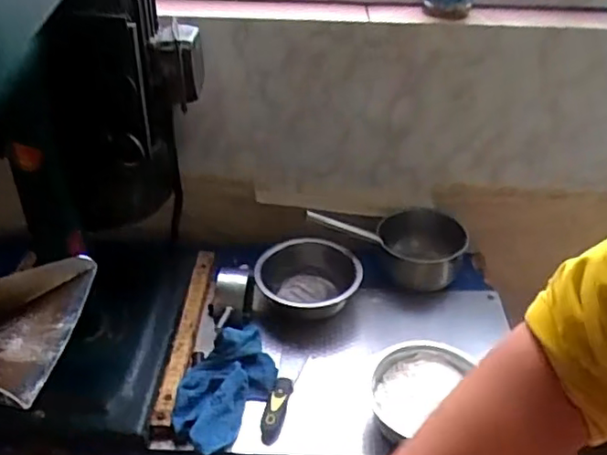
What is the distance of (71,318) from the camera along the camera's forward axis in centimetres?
52.9

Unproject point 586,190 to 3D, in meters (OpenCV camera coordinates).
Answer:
(0.567, -0.074, 1.238)

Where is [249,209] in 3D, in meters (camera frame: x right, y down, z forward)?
(-0.108, -0.035, 1.208)

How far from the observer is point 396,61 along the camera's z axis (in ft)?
3.616

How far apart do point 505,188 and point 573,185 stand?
0.450 ft

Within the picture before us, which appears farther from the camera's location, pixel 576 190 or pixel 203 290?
pixel 576 190

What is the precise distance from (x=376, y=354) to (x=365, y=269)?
0.500ft

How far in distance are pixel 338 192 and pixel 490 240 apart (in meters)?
0.340

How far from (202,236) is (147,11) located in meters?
0.447

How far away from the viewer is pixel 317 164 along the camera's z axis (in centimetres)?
130.2

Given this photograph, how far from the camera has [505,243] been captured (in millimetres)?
1313

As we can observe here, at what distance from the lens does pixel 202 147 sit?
1205 mm

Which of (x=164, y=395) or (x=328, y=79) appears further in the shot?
(x=328, y=79)

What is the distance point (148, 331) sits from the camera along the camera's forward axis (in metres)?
0.971

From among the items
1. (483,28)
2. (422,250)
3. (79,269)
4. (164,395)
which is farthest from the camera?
(422,250)

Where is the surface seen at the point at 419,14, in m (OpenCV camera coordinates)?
(0.199, -0.367, 1.068)

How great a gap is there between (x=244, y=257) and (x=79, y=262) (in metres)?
0.602

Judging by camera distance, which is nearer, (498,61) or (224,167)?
(498,61)

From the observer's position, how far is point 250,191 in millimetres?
1211

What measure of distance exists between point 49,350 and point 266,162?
82.3 centimetres

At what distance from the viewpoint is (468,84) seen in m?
1.158

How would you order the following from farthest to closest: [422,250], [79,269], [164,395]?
[422,250], [164,395], [79,269]

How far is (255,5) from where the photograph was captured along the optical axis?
111.1 cm
